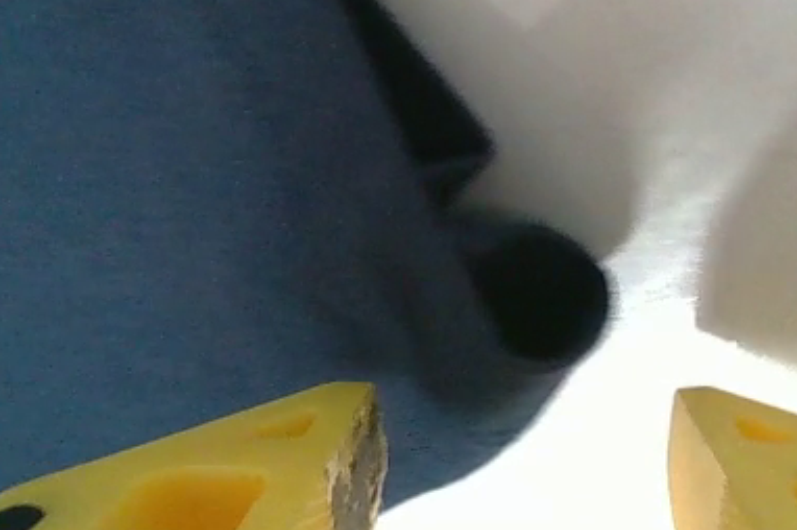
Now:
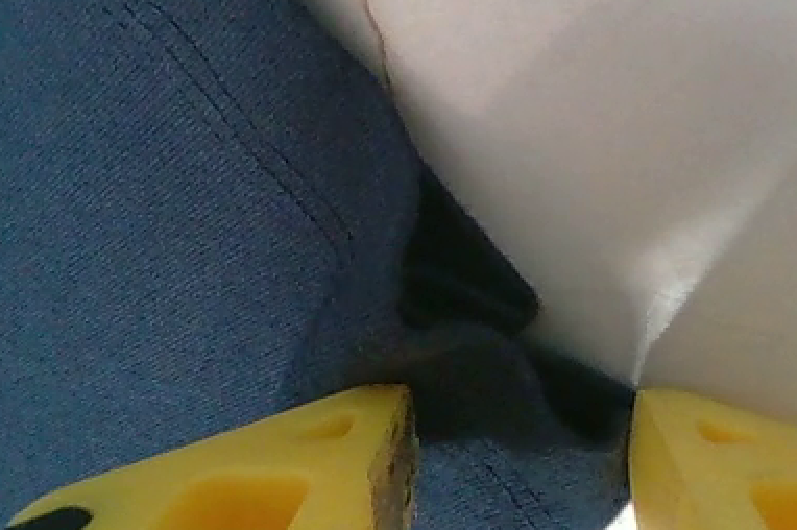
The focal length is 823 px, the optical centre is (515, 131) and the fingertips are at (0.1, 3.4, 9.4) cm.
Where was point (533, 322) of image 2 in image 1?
[493, 162]
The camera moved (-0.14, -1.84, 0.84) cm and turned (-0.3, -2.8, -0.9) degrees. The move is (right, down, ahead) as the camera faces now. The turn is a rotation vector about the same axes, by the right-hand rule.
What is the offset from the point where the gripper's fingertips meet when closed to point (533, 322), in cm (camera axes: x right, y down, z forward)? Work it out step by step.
In image 1: (493, 162)
Lens distortion: small
Corrected for the turn = (493, 162) rotated by (0.3, 2.8, 0.9) degrees = (533, 158)
Disparity in y = 158 - 322 = -164 px
Pixels from centre = 158 - 131 = 27 px
Depth = (focal length · move down - pixels from centre · move ahead) / disparity = (823 · (-1.84) - 27 · 0.84) / (-164) = (-1514.32 - 22.68) / (-164) = -1537 / (-164) = 9.4 cm
Right of the camera = (x - centre x) · depth / focal length = (533 - 515) · 9.4 / 823 = 0.2 cm
Down from the camera = (y - centre y) · depth / focal length = (322 - 131) · 9.4 / 823 = 2.2 cm
Offset = (right, down, depth) - fingertips = (0.2, 2.2, 9.4) - (0.1, 3.4, 9.4) = (0.1, -1.2, 0.0) cm
Would closing now pinch that exact spot? maybe
